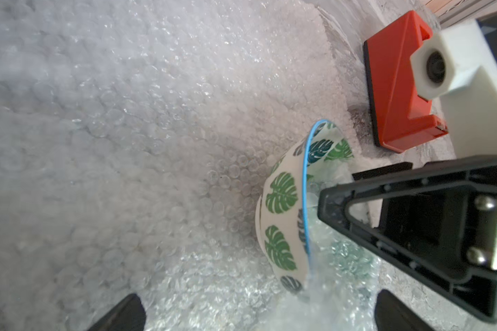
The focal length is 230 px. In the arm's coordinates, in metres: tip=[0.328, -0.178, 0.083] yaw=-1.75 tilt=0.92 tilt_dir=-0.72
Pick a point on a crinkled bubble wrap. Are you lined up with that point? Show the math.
Crinkled bubble wrap: at (136, 83)
Spot straight below the gripper: (198, 281)
Offset right in the picture ~ -0.051 m
Offset up in the picture ~ 0.116 m
Picture right, in the arm's axes = (cos(yaw), sin(yaw)) = (cos(-1.75), sin(-1.75)) = (-0.178, -0.984)
Picture up, in the arm's axes = (-sin(yaw), cos(yaw)) = (0.984, -0.178)
Move = offset right * picture right + offset up * picture up = -0.051 * (-0.178, -0.984) + 0.116 * (0.984, -0.178) = (0.123, 0.030) m
Target = tip + move = (0.328, -0.178) + (0.123, 0.030) = (0.451, -0.148) m
Length of the move = sqrt(0.123**2 + 0.030**2) = 0.127 m
Lined up (within 0.02 m)? 0.127 >= 0.02, so no
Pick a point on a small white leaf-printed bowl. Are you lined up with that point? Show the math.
Small white leaf-printed bowl: at (301, 168)
Spot straight below the gripper: (198, 281)
Offset right in the picture ~ 0.024 m
Offset up in the picture ~ 0.056 m
Picture right, in the arm's axes = (cos(yaw), sin(yaw)) = (cos(-1.75), sin(-1.75)) = (-0.178, -0.984)
Picture up, in the arm's axes = (-sin(yaw), cos(yaw)) = (0.984, -0.178)
Move = offset right * picture right + offset up * picture up = 0.024 * (-0.178, -0.984) + 0.056 * (0.984, -0.178) = (0.051, -0.034) m
Target = tip + move = (0.328, -0.178) + (0.051, -0.034) = (0.379, -0.212) m
Length of the move = sqrt(0.051**2 + (-0.034)**2) = 0.061 m
Lined up (within 0.02 m)? 0.061 >= 0.02, so no
